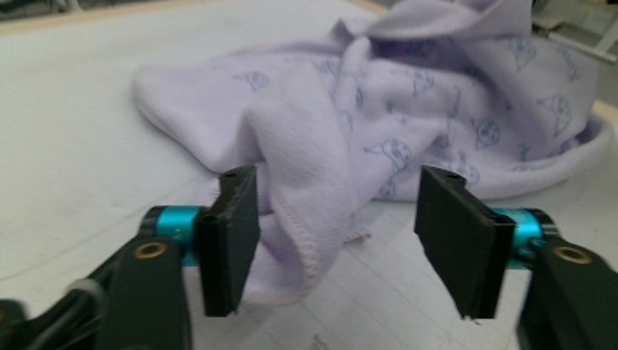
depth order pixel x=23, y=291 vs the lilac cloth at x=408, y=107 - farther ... the lilac cloth at x=408, y=107
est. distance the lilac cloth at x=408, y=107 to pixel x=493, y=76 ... 6.5 cm
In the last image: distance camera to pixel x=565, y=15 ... 305.3 cm
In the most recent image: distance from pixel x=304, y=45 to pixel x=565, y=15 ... 394.1 cm
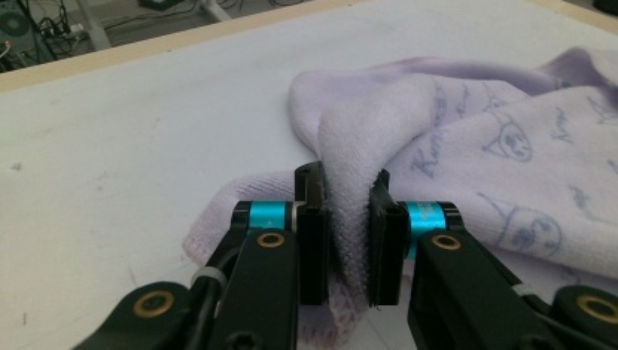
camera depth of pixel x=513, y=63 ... 28.6 cm
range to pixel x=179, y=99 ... 24.0 cm
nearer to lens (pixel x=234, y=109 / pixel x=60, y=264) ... pixel x=60, y=264
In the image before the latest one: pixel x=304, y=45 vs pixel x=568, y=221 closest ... pixel x=568, y=221
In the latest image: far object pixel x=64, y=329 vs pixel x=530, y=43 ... pixel x=530, y=43
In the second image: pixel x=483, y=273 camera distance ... 6.1 cm
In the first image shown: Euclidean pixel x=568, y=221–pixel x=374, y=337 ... 16.7 cm
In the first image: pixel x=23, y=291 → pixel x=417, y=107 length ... 23.1 cm
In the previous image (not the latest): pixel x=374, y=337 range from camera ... 14.4 cm
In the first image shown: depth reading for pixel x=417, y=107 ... 21.9 cm
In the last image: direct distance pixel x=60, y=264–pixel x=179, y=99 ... 13.4 cm
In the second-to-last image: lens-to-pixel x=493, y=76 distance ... 22.2 cm
